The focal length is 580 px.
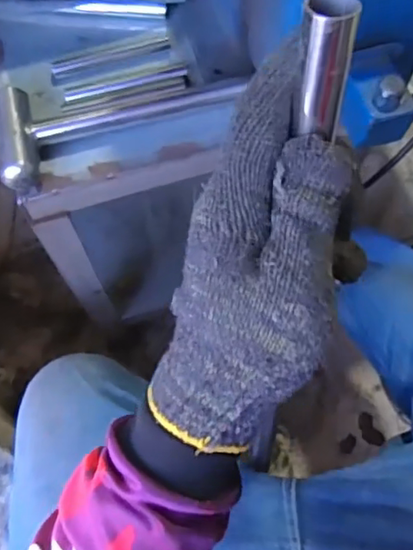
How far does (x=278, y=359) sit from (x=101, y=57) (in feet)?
1.520

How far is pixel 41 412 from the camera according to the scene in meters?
0.549

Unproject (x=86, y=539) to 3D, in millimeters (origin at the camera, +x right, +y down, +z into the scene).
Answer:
(-54, 118, 260)

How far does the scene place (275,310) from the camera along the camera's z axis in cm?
22.3

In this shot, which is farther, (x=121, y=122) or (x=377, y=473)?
(x=121, y=122)

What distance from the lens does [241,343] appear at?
0.230 meters

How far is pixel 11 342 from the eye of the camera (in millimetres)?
1016

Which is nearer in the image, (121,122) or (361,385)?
(121,122)

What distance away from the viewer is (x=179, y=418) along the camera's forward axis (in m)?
0.247

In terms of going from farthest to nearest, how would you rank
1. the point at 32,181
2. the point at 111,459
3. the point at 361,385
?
the point at 361,385, the point at 32,181, the point at 111,459

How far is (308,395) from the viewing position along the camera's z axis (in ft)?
3.349

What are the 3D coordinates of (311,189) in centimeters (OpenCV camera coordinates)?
(4.1, -3.4, 22.6)

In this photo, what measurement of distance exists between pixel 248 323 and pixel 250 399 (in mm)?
35

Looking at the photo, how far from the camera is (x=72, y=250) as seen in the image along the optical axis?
63.5cm

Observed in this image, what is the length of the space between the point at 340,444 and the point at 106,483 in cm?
76.1

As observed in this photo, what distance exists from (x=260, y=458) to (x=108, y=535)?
27.4cm

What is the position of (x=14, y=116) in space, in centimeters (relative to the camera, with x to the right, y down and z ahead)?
(-18.0, -14.9, 52.6)

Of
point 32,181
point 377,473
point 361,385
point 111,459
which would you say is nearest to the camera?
point 111,459

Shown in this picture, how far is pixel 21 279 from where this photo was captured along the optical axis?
1.043 meters

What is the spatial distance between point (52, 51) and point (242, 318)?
48.5cm

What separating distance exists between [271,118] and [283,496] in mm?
350

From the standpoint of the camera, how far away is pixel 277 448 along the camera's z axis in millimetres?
952

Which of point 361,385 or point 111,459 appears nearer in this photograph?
point 111,459
